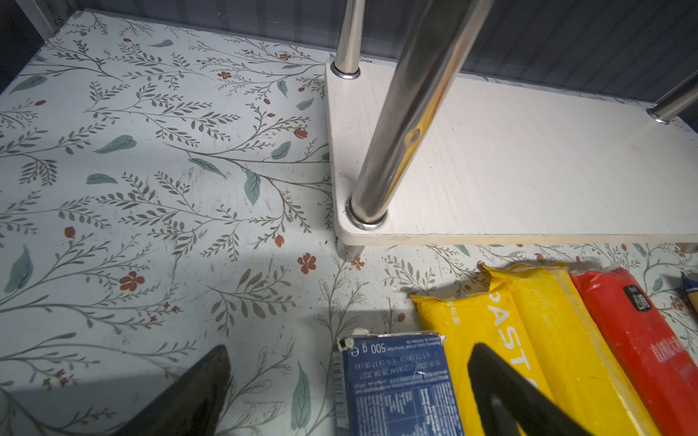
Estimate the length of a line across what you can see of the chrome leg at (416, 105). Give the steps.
Actual size ≈ 2.1 cm
Endpoints: (388, 91), (434, 115)
Size in the image = √((434 − 388)² + (115 − 91)²) = 52 px
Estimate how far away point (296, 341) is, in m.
0.182
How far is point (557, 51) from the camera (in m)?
0.474
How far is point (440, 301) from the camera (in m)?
0.197
